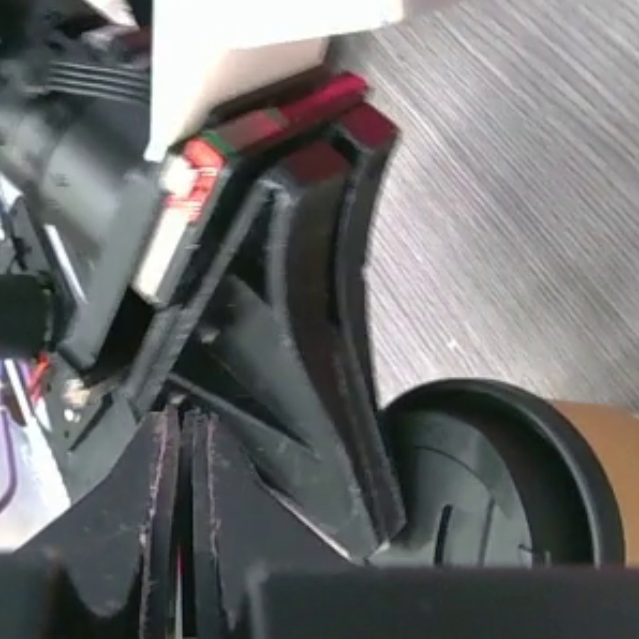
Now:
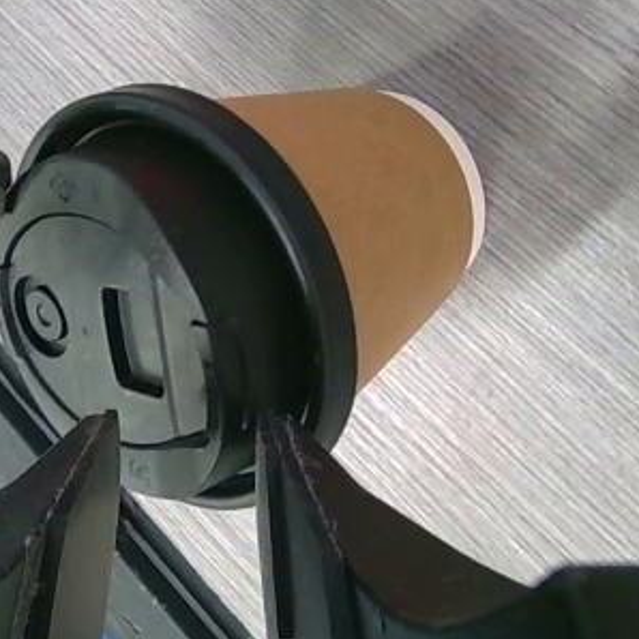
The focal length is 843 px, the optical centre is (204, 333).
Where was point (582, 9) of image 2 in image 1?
out of view
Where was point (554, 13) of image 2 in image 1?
out of view
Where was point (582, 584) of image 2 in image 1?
on the gripper
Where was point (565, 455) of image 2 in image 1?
out of view
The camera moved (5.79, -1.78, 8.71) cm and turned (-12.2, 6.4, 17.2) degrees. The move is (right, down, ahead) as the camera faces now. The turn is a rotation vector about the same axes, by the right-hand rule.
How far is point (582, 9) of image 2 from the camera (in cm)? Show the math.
In image 1: out of view, so can't triangulate
Depth ~ 18.1 cm
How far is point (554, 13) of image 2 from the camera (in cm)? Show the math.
In image 1: out of view, so can't triangulate
Depth ~ 18.5 cm
